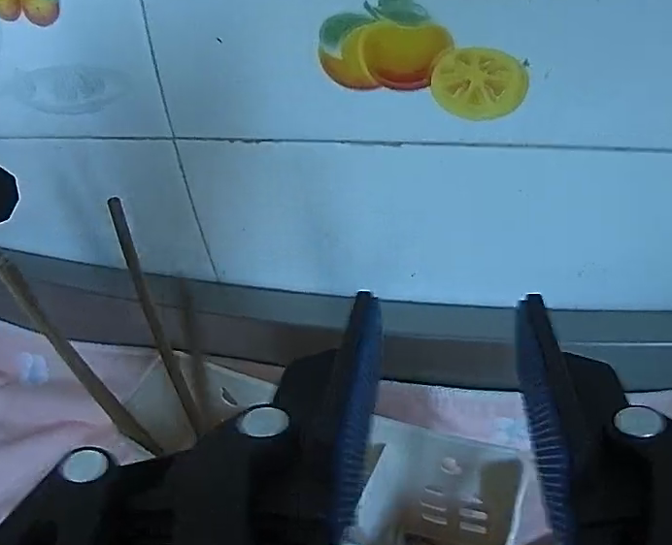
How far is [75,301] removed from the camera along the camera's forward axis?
17.14 inches

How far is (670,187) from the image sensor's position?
264mm

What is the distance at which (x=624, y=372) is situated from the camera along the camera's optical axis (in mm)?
321

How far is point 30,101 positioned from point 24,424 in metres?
0.273

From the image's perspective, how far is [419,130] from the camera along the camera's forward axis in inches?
11.24

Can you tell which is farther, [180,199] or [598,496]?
[180,199]

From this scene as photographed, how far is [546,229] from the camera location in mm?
302

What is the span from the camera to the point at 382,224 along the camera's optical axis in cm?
33.1

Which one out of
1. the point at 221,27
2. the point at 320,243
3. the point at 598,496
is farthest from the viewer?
the point at 320,243

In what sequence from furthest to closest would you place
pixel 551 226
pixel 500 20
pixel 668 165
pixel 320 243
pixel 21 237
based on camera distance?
pixel 21 237 > pixel 320 243 > pixel 551 226 > pixel 668 165 > pixel 500 20

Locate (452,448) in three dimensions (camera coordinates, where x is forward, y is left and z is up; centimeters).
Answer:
(25.9, -4.9, -8.1)

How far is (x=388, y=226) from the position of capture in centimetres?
33.1

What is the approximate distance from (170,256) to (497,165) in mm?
232

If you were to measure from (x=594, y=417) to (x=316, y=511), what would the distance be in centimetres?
4.5

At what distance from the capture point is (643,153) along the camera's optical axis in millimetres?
257

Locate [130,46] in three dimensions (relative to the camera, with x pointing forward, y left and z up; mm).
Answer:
(301, 118, 119)

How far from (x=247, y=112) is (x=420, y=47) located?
102mm

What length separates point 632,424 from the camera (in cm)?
7.9

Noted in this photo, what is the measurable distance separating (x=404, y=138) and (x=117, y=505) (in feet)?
0.802

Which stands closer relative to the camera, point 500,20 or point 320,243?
point 500,20

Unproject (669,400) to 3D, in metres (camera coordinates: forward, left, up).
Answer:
(0.319, -0.197, -0.086)

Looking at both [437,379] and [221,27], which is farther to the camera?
[437,379]

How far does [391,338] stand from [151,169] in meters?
0.178
